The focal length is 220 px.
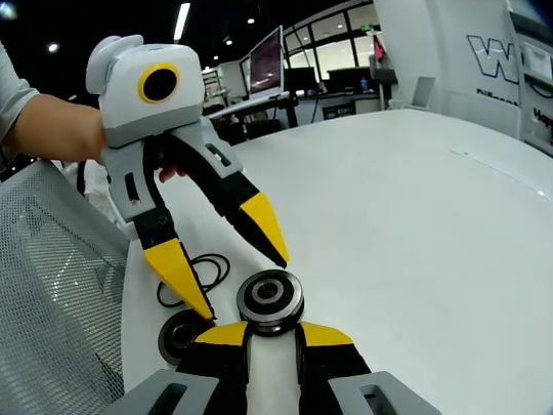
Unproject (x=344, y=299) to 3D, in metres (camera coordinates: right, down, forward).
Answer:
(0.045, 0.061, 0.130)

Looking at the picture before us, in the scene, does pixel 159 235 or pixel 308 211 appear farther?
pixel 308 211

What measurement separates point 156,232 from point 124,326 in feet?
0.365

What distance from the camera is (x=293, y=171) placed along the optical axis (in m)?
0.328

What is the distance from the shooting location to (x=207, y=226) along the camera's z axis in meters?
0.239

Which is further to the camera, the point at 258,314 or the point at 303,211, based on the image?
the point at 303,211

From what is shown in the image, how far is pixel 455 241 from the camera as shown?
0.144m

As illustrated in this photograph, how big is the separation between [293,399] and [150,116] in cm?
18.3

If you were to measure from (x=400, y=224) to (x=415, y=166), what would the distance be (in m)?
0.158

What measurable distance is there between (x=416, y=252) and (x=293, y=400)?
5.55 inches

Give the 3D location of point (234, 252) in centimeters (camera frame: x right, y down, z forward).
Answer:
(-3.9, 4.1, 19.3)

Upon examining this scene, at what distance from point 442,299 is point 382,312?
4.7cm

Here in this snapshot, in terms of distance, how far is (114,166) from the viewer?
109 millimetres

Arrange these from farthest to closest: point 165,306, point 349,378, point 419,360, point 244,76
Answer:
point 244,76 → point 165,306 → point 419,360 → point 349,378

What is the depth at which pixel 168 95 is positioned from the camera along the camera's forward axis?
0.369 ft

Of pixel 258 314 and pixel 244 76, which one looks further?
pixel 244 76

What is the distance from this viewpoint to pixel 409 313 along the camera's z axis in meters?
0.108

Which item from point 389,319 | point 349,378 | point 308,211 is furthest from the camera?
point 308,211

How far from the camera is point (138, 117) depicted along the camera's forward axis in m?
0.105

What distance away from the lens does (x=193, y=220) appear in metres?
0.258

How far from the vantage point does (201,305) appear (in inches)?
3.89

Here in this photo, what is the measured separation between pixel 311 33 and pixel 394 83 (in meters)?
2.143

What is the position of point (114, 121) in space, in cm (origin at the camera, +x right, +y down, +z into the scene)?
(-9.5, -5.2, 9.3)
